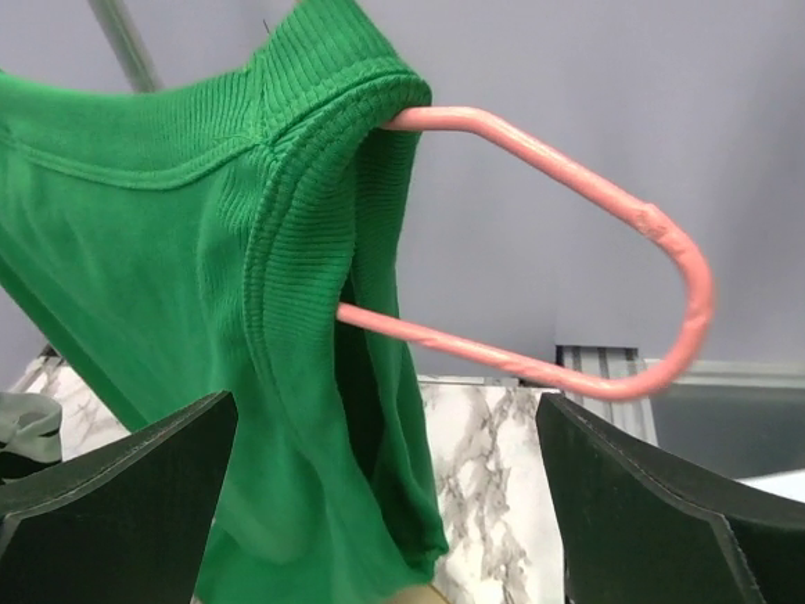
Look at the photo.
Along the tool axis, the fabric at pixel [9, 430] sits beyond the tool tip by 7.6 cm.
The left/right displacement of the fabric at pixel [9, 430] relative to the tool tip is 22.3 cm left.
